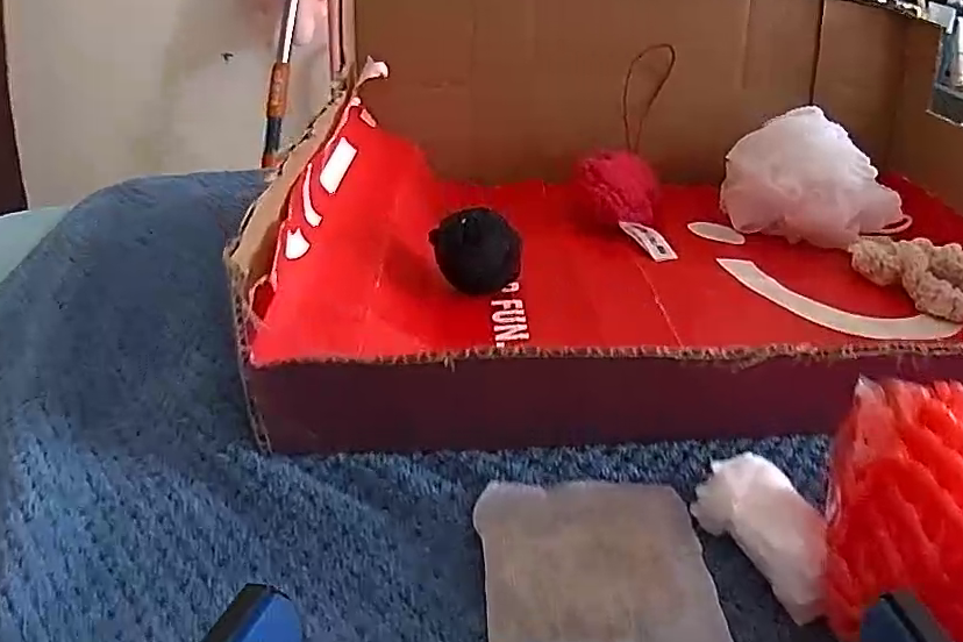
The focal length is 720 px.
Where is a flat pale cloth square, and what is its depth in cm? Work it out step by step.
Position in the image: (599, 584)
Endpoints: (484, 587), (707, 565)
Size in the image = √((707 - 484)² + (587 - 565)²) = 224 px
True size ≈ 5.7 cm
Distance from the camera = focal length × true size / size in the image = 720 × 5.7 / 224 = 18.3 cm
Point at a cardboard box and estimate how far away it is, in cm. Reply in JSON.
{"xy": [640, 26], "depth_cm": 37.9}
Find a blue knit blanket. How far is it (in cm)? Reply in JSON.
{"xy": [0, 537], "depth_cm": 14.9}
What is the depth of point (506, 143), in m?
0.410
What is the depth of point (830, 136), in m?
0.344
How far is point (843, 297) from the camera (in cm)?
31.9
